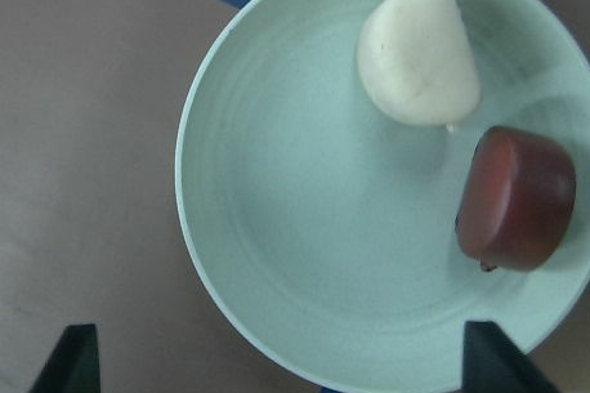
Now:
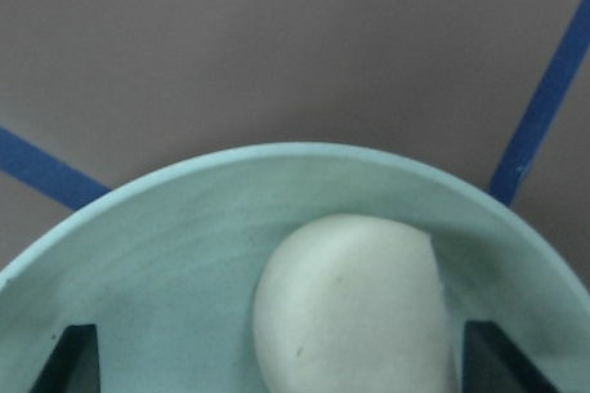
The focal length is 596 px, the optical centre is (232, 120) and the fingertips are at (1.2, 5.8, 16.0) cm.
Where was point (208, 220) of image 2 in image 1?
[324, 8]
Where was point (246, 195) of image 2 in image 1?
out of view
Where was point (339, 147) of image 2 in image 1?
out of view
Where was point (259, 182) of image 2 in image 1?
out of view
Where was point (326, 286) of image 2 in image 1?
[393, 13]
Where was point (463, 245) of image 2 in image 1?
[480, 6]
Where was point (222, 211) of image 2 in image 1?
[332, 2]
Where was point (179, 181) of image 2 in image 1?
out of view
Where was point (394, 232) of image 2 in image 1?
out of view
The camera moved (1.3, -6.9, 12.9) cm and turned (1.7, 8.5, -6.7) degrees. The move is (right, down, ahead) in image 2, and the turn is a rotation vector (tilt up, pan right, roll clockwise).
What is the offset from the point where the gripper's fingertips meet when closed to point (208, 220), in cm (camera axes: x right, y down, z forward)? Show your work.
In image 1: (324, 8)
Lens distortion: small
Without the rotation = (324, 8) rotated by (-1.7, -8.5, 6.7) degrees = (246, 34)
Disparity in y = 34 - 220 = -186 px
Pixels from centre = 34 - 120 = -86 px
Depth = (focal length * move down - pixels from centre * move ahead) / disparity = (596 * (-6.9) - (-86) * 12.9) / (-186) = (-4112.4 - (-1109.4)) / (-186) = -3003 / (-186) = 16.1 cm
Right of the camera = (x - centre x) * depth / focal length = (208 - 232) * 16.1 / 596 = -0.6 cm
Down from the camera = (y - centre y) * depth / focal length = (220 - 120) * 16.1 / 596 = 2.7 cm
From the fingertips = (right, down, depth) - fingertips = (-0.6, 2.7, 16.1) - (1.2, 5.8, 16.0) = (-1.8, -3.1, 0.1) cm
If I closed now, would that point be between the fingertips? no
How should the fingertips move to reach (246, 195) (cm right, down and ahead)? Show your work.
In image 1: out of view, so can't triangulate
Depth by eye ~ 15.5 cm
Right of the camera = (x - centre x) * depth / focal length = (246 - 232) * 15.5 / 596 = 0.4 cm
Down from the camera = (y - centre y) * depth / focal length = (195 - 120) * 15.5 / 596 = 2.0 cm
From the fingertips = (right, down, depth) - fingertips = (0.4, 2.0, 15.5) - (1.2, 5.8, 16.0) = (-0.8, -3.8, -0.5) cm
If I closed now, would that point be between the fingertips? no
